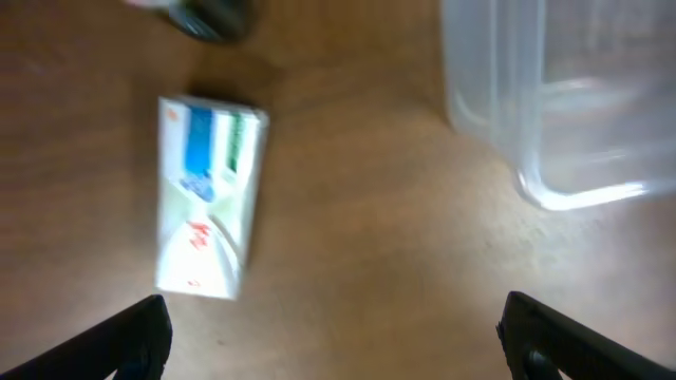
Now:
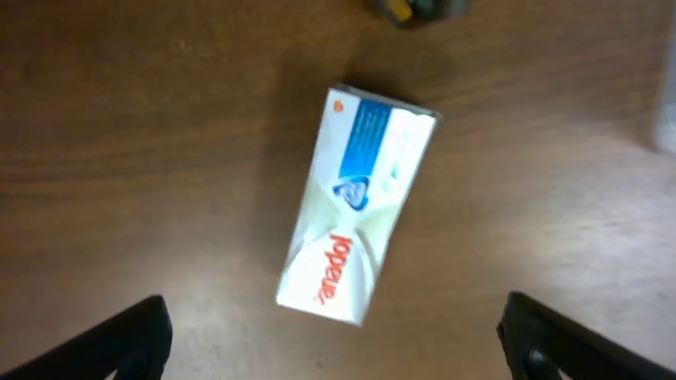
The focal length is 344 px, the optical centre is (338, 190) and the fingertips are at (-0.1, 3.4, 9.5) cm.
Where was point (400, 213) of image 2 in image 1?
[250, 199]
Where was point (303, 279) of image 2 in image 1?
[177, 264]
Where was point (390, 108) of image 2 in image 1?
[215, 112]
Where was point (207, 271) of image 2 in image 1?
[99, 270]
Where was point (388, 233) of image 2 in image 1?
[239, 217]
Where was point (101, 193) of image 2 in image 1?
out of view
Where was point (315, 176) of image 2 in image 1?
[165, 174]
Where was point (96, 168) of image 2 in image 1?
out of view
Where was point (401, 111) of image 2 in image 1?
[226, 113]
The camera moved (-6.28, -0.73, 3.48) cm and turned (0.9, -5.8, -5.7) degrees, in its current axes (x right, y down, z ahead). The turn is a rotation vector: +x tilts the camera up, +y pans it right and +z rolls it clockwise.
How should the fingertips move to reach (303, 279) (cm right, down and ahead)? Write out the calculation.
Same point in image 1: (177, 264)
Lens distortion: small
Corrected for the turn = (177, 264) rotated by (-0.9, 5.8, 5.7) degrees = (211, 252)
Disparity in x = 211 − 303 = -92 px
Pixels from centre = 211 − 338 = -127 px
Depth = (focal length × move right − pixels from centre × move ahead) / disparity = (344 × (-6.28) − (-127) × 3.48) / (-92) = (-2160.32 − (-441.96)) / (-92) = -1718.36 / (-92) = 18.7 cm
Right of the camera = (x − centre x) × depth / focal length = (303 − 338) × 18.7 / 344 = -1.9 cm
Down from the camera = (y − centre y) × depth / focal length = (279 − 190) × 18.7 / 344 = 4.8 cm
From the fingertips = (right, down, depth) − fingertips = (-1.9, 4.8, 18.7) − (-0.1, 3.4, 9.5) = (-1.8, 1.4, 9.2) cm
Between the fingers? no
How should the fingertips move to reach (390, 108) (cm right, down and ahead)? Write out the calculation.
Same point in image 1: (215, 112)
Lens distortion: small
Corrected for the turn = (215, 112) rotated by (-0.9, 5.8, 5.7) degrees = (261, 110)
Disparity in x = 261 − 390 = -129 px
Pixels from centre = 261 − 338 = -77 px
Depth = (focal length × move right − pixels from centre × move ahead) / disparity = (344 × (-6.28) − (-77) × 3.48) / (-129) = (-2160.32 − (-267.96)) / (-129) = -1892.36 / (-129) = 14.7 cm
Right of the camera = (x − centre x) × depth / focal length = (390 − 338) × 14.7 / 344 = 2.2 cm
Down from the camera = (y − centre y) × depth / focal length = (108 − 190) × 14.7 / 344 = -3.5 cm
From the fingertips = (right, down, depth) − fingertips = (2.2, -3.5, 14.7) − (-0.1, 3.4, 9.5) = (2.3, -6.9, 5.2) cm
Between the fingers? no
